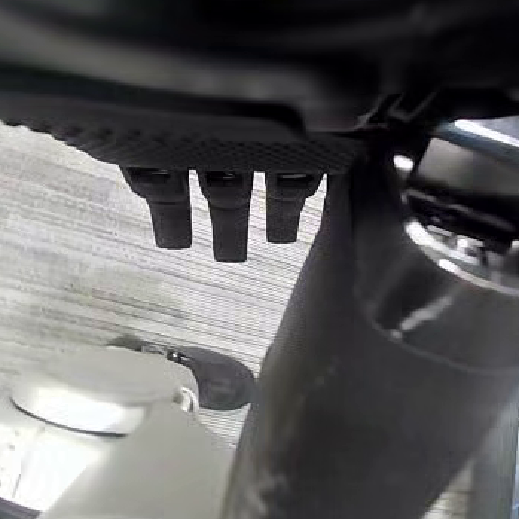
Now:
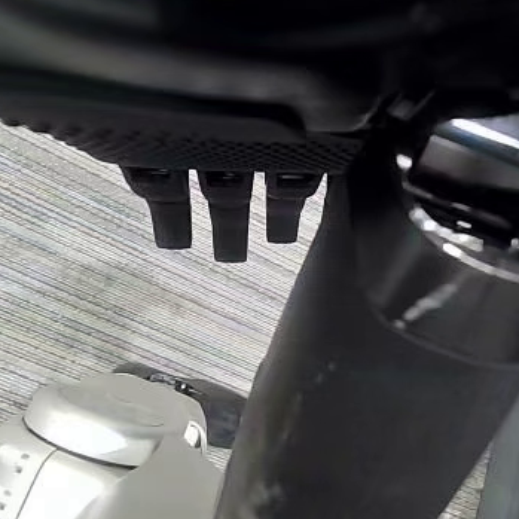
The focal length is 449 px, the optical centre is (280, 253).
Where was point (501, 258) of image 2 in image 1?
on the gripper
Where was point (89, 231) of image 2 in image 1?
[53, 219]
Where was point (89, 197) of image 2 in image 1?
[47, 185]
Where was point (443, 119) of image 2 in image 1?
on the gripper
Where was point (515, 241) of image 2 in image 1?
on the gripper
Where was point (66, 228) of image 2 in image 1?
[28, 220]
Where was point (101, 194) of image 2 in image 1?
[59, 180]
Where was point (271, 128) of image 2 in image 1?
on the gripper
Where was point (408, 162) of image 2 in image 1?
on the gripper
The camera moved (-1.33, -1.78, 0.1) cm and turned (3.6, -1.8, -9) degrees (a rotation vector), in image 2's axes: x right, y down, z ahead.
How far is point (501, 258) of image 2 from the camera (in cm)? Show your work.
In image 1: it moves with the camera, so can't triangulate
Depth ~ 6.0 cm
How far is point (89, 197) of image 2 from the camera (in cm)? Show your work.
In image 1: (47, 185)
Lens distortion: small
Corrected for the turn = (47, 185) rotated by (-3.6, 1.8, 9) degrees = (78, 181)
Shift in y = 181 - 197 = -16 px
Pixels from centre = 181 - 253 = -72 px
Depth = (focal length * move down - pixels from centre * move ahead) / shift = (449 * (-1.78) - (-72) * 0.1) / (-16) = (-799.22 - (-7.2)) / (-16) = -792.02 / (-16) = 49.5 cm
